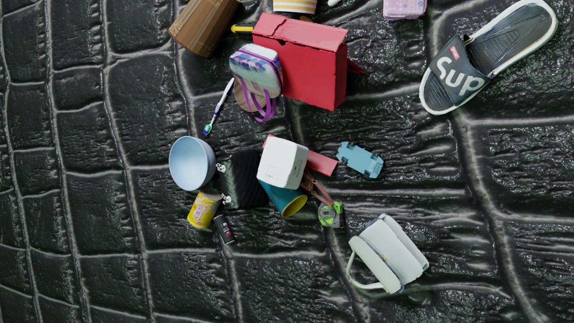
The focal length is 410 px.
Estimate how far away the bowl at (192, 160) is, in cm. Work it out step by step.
Edge pixels: (190, 136), (190, 191)
True size across the view ~ 15.5 cm
Size in the image = 191 - 136 = 55 px
Depth = focal length * true size / size in the image = 410 * 15.5 / 55 = 115.5 cm
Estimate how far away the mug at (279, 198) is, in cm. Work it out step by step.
Edge pixels: (259, 179), (284, 217)
True size across the view ~ 11.2 cm
Size in the image = sqrt((284 - 259)**2 + (217 - 179)**2) = 45 px
Depth = focal length * true size / size in the image = 410 * 11.2 / 45 = 102.0 cm
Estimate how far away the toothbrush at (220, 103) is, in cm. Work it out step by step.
Edge pixels: (233, 77), (204, 135)
True size across the view ~ 17.7 cm
Size in the image = sqrt((233 - 204)**2 + (135 - 77)**2) = 65 px
Depth = focal length * true size / size in the image = 410 * 17.7 / 65 = 111.6 cm
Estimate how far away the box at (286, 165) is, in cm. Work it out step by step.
Edge pixels: (289, 140), (275, 186)
True size across the view ~ 11.2 cm
Size in the image = sqrt((289 - 275)**2 + (186 - 140)**2) = 48 px
Depth = focal length * true size / size in the image = 410 * 11.2 / 48 = 95.7 cm
